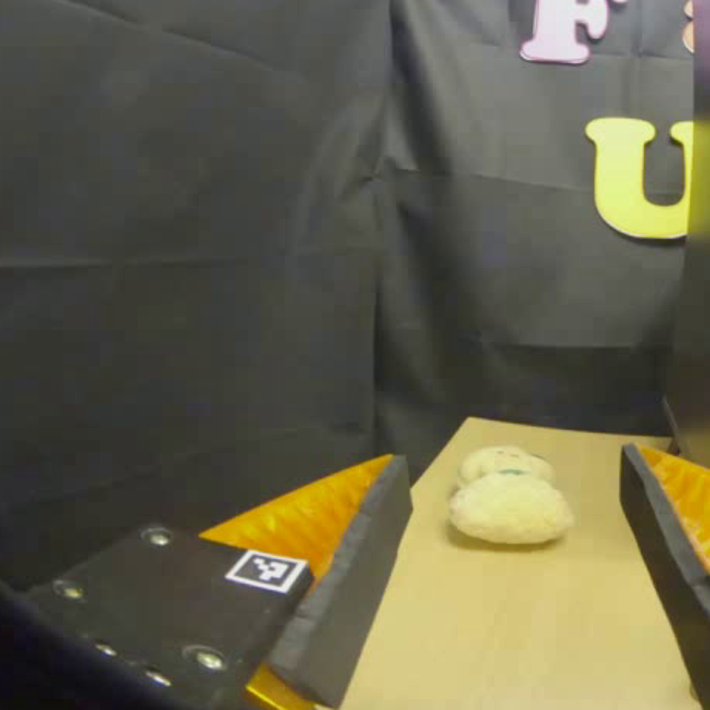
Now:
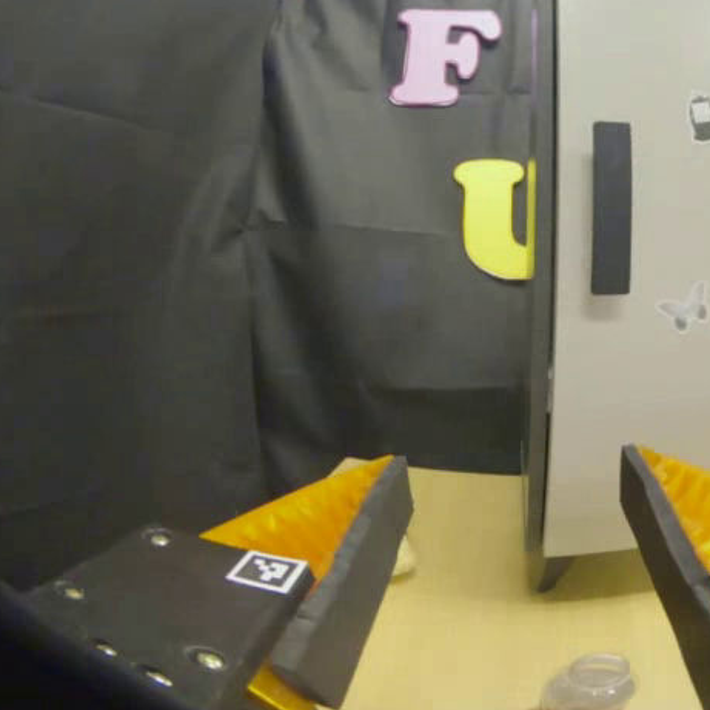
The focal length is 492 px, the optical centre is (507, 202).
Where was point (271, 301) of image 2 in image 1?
[394, 251]
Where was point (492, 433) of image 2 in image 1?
[604, 395]
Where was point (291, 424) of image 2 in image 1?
[406, 383]
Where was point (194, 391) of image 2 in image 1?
[307, 342]
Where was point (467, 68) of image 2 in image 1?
[597, 28]
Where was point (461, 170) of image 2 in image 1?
[592, 127]
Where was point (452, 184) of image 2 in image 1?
[583, 140]
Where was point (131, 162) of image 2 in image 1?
[261, 101]
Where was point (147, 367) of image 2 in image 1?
[261, 314]
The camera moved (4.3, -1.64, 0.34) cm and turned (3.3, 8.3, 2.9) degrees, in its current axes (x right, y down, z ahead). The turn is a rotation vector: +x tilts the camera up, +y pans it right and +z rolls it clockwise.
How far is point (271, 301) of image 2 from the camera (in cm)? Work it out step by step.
Same point in image 1: (394, 251)
Lens distortion: too large to triangulate
Depth ≈ 31.3 cm
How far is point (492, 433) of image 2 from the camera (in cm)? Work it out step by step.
Same point in image 1: (604, 395)
Lens distortion: too large to triangulate
Depth ≈ 31.4 cm
